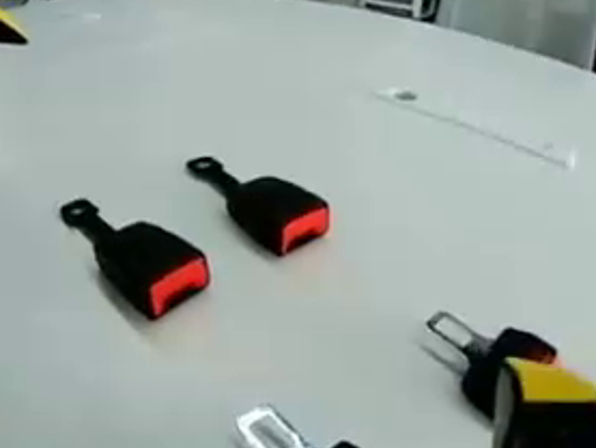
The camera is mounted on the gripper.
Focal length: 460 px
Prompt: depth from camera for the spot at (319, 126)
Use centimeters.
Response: 51.8

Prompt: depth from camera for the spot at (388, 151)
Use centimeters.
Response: 47.6

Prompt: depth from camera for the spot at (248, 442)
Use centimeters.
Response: 20.6

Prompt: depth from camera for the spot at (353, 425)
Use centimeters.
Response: 21.9

